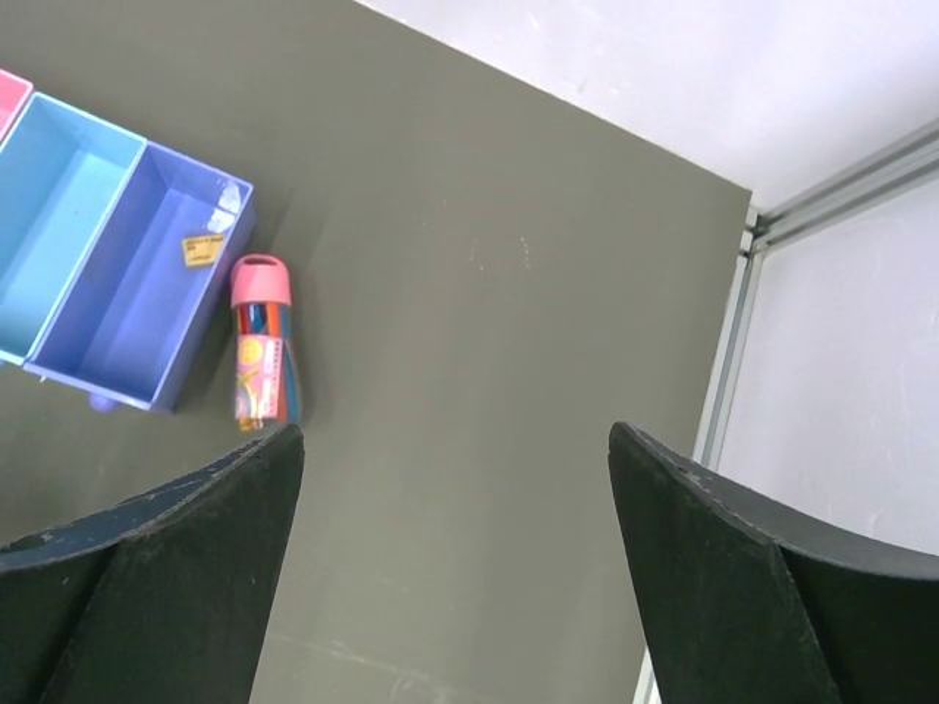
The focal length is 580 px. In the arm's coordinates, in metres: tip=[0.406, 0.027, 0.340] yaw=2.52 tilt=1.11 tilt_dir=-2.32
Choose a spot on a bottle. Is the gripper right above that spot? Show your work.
Bottle: pixel (266, 385)
Where the gripper would land: (360, 468)
Error right in the image ≈ -0.072 m
Error up in the image ≈ 0.056 m
Image right, in the arm's axes = (cos(yaw), sin(yaw)) = (cos(2.52), sin(2.52)) = (-0.813, 0.582)
Image up, in the arm's axes = (-sin(yaw), cos(yaw)) = (-0.582, -0.813)
Move = error right * image right + error up * image up = -0.072 * (-0.813, 0.582) + 0.056 * (-0.582, -0.813) = (0.026, -0.087) m
Target = tip + move = (0.406, 0.027) + (0.026, -0.087) = (0.432, -0.060) m
Length of the move = sqrt(0.026^2 + (-0.087)^2) = 0.091 m
Lined up (within 0.02 m)? 0.091 >= 0.02, so no
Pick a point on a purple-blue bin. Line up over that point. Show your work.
Purple-blue bin: pixel (125, 333)
Where the gripper would land: (360, 468)
Error right in the image ≈ -0.179 m
Error up in the image ≈ 0.096 m
Image right, in the arm's axes = (cos(yaw), sin(yaw)) = (cos(2.52), sin(2.52)) = (-0.813, 0.582)
Image up, in the arm's axes = (-sin(yaw), cos(yaw)) = (-0.582, -0.813)
Move = error right * image right + error up * image up = -0.179 * (-0.813, 0.582) + 0.096 * (-0.582, -0.813) = (0.090, -0.182) m
Target = tip + move = (0.406, 0.027) + (0.090, -0.182) = (0.496, -0.155) m
Length of the move = sqrt(0.090^2 + (-0.182)^2) = 0.203 m
Lined up before moving (within 0.02 m)? 0.203 >= 0.02, so no
